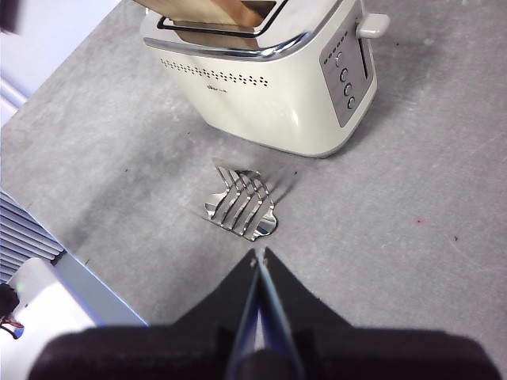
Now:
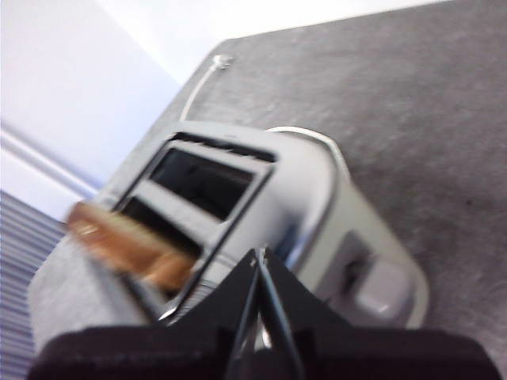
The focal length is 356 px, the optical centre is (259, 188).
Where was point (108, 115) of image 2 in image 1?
[35, 12]
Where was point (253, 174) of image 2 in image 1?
out of view
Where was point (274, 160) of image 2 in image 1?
out of view
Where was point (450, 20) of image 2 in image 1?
out of view
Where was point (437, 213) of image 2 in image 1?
[379, 51]
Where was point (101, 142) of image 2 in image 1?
[26, 41]
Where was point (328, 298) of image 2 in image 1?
[347, 32]
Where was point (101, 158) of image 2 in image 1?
[25, 59]
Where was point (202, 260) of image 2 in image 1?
[275, 8]
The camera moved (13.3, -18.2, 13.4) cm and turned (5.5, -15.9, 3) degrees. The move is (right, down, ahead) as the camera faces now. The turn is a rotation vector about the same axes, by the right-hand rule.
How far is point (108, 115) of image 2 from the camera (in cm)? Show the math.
In image 1: (35, 12)
Lens distortion: small
Corrected for the turn = (35, 12) rotated by (-5.5, 15.9, -3) degrees = (154, 78)
Shift in x = 154 - 108 = 46 px
Pixels from centre = 154 - 259 = -105 px
Depth = (focal length · move right - pixels from centre · move ahead) / shift = (356 · 13.3 - (-105) · 13.4) / 46 = (4734.8 - (-1407)) / 46 = 6141.8 / 46 = 133.5 cm
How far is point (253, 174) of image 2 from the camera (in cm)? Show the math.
In image 1: out of view, so can't triangulate
Estimated depth ≈ 22.0 cm
